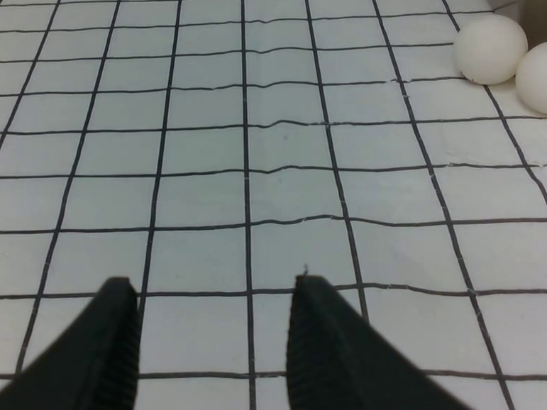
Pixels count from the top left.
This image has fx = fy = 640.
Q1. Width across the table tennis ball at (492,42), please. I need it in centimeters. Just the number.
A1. 3.8

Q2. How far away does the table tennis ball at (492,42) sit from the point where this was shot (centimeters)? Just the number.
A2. 37.2

